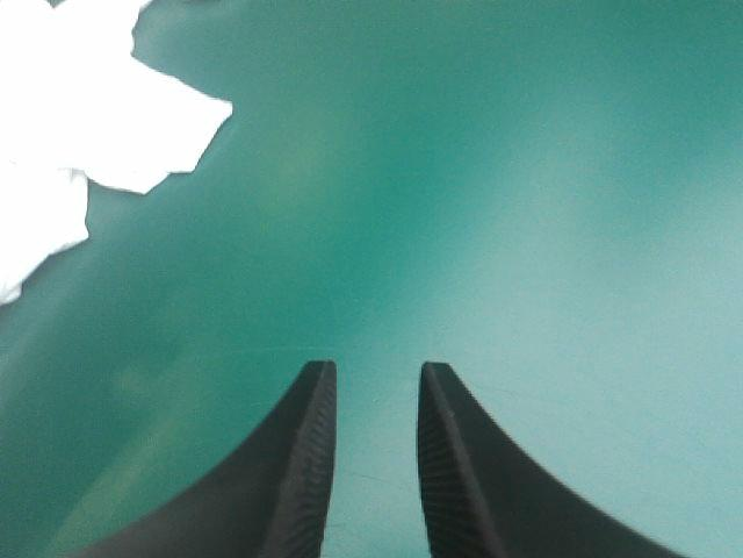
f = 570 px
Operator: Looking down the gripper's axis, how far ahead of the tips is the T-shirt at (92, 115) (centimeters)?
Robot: about 33 centimeters
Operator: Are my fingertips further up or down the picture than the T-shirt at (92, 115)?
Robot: down
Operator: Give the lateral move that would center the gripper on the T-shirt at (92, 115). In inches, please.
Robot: left: 8 inches
